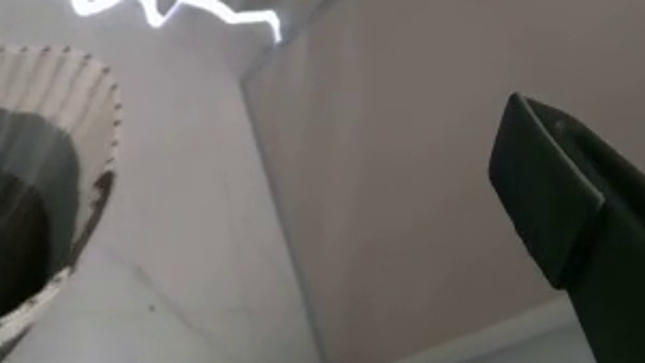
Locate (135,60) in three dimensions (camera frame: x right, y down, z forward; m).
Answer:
(-0.442, -0.283, 1.570)

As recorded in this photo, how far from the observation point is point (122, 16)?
1.60m

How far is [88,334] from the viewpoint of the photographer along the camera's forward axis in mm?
1236

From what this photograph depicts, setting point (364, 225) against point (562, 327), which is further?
point (364, 225)

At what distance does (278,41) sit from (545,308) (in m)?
0.86

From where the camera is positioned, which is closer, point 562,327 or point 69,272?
point 69,272

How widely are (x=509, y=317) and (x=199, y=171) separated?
69.7cm

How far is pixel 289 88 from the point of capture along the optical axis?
5.390 feet

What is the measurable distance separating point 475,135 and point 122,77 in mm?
767

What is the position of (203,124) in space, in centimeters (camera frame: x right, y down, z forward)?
(-28.4, -13.3, 161.1)

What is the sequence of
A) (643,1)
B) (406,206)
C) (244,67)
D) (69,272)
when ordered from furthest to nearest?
(244,67), (406,206), (643,1), (69,272)

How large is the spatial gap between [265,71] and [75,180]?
772 mm

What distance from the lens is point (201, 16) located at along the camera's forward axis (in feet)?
5.74

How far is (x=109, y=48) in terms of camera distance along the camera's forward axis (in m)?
1.54

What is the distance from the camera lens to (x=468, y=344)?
50.84 inches

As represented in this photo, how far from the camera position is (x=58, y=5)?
1508 mm

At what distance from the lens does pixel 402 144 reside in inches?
55.55

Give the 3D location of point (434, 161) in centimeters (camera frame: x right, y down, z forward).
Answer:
(20.0, -3.9, 135.9)

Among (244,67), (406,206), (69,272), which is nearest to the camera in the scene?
(69,272)

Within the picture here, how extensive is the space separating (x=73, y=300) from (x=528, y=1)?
97.0cm

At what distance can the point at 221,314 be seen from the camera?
1.42 metres

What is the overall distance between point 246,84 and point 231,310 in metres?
0.59

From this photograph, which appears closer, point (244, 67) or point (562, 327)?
point (562, 327)
